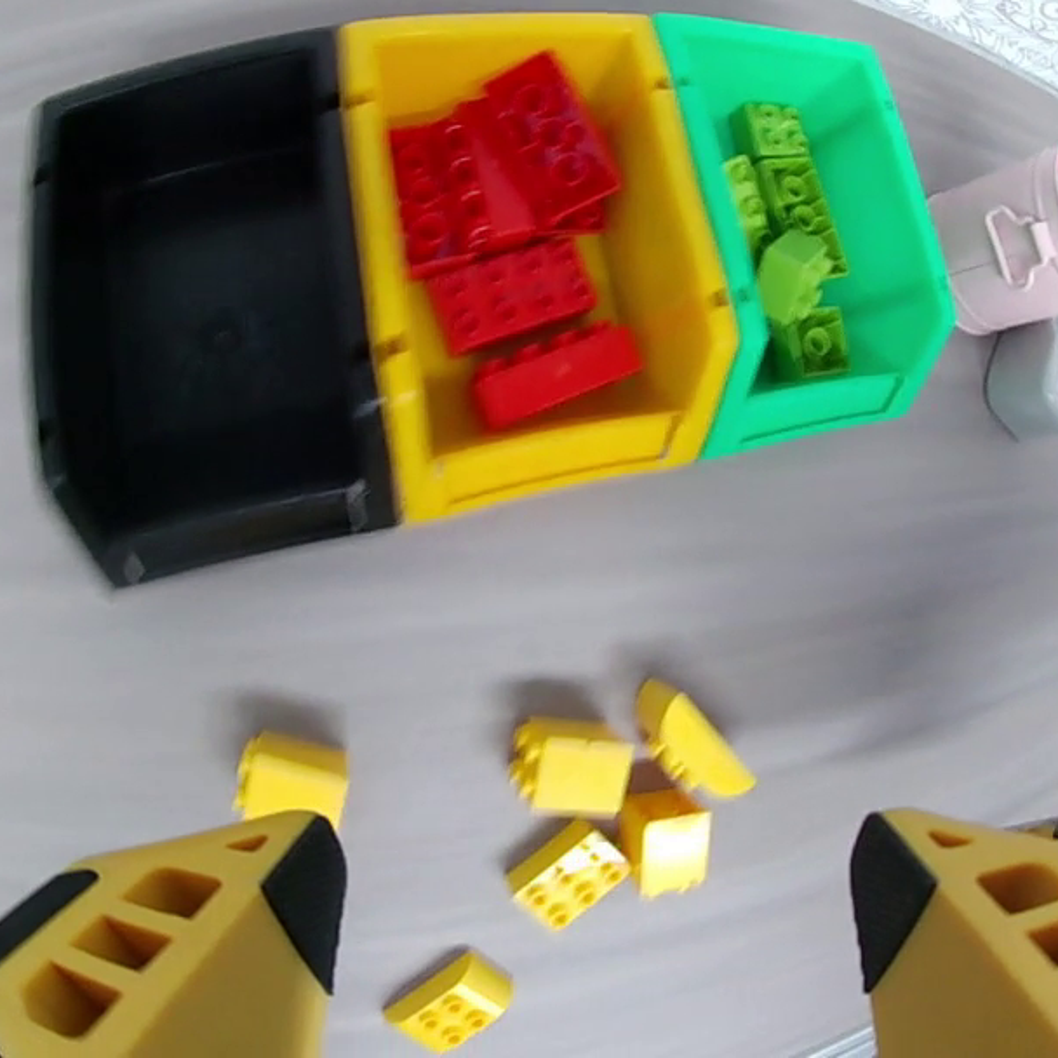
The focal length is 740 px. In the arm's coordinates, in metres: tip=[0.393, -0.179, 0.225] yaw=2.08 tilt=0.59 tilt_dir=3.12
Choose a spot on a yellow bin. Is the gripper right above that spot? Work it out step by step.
Yellow bin: pixel (409, 68)
Where the gripper would land: (405, 645)
Offset right in the picture ~ -0.017 m
Offset up in the picture ~ 0.217 m
Picture right, in the arm's axes = (cos(yaw), sin(yaw)) = (cos(2.08), sin(2.08)) = (-0.487, 0.873)
Picture up, in the arm's axes = (-sin(yaw), cos(yaw)) = (-0.873, -0.487)
Move = offset right * picture right + offset up * picture up = -0.017 * (-0.487, 0.873) + 0.217 * (-0.873, -0.487) = (-0.181, -0.121) m
Target = tip + move = (0.393, -0.179) + (-0.181, -0.121) = (0.212, -0.300) m
Length of the move = sqrt((-0.181)**2 + (-0.121)**2) = 0.218 m
Lined up (within 0.02 m)? 0.218 >= 0.02, so no
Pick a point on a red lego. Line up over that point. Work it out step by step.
Red lego: pixel (568, 366)
Where the gripper would land: (405, 645)
Offset right in the picture ~ 0.056 m
Offset up in the picture ~ 0.110 m
Picture right, in the arm's axes = (cos(yaw), sin(yaw)) = (cos(2.08), sin(2.08)) = (-0.487, 0.873)
Picture up, in the arm's axes = (-sin(yaw), cos(yaw)) = (-0.873, -0.487)
Move = offset right * picture right + offset up * picture up = 0.056 * (-0.487, 0.873) + 0.110 * (-0.873, -0.487) = (-0.123, -0.005) m
Target = tip + move = (0.393, -0.179) + (-0.123, -0.005) = (0.270, -0.184) m
Length of the move = sqrt((-0.123)**2 + (-0.005)**2) = 0.123 m
Lined up before the move (within 0.02 m)? 0.123 >= 0.02, so no
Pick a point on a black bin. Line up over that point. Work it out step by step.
Black bin: pixel (206, 399)
Where the gripper would land: (405, 645)
Offset right in the picture ~ -0.085 m
Offset up in the picture ~ 0.098 m
Picture right, in the arm's axes = (cos(yaw), sin(yaw)) = (cos(2.08), sin(2.08)) = (-0.487, 0.873)
Picture up, in the arm's axes = (-sin(yaw), cos(yaw)) = (-0.873, -0.487)
Move = offset right * picture right + offset up * picture up = -0.085 * (-0.487, 0.873) + 0.098 * (-0.873, -0.487) = (-0.044, -0.122) m
Target = tip + move = (0.393, -0.179) + (-0.044, -0.122) = (0.349, -0.301) m
Length of the move = sqrt((-0.044)**2 + (-0.122)**2) = 0.130 m
Lined up before the move (within 0.02 m)? 0.130 >= 0.02, so no
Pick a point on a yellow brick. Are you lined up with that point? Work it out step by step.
Yellow brick: pixel (562, 879)
Where the gripper would land: (405, 645)
Offset right in the picture ~ 0.063 m
Offset up in the picture ~ -0.109 m
Picture right, in the arm's axes = (cos(yaw), sin(yaw)) = (cos(2.08), sin(2.08)) = (-0.487, 0.873)
Picture up, in the arm's axes = (-sin(yaw), cos(yaw)) = (-0.873, -0.487)
Move = offset right * picture right + offset up * picture up = 0.063 * (-0.487, 0.873) + (-0.109) * (-0.873, -0.487) = (0.064, 0.108) m
Target = tip + move = (0.393, -0.179) + (0.064, 0.108) = (0.457, -0.071) m
Length of the move = sqrt(0.064**2 + 0.108**2) = 0.126 m
Lined up (within 0.02 m)? 0.126 >= 0.02, so no
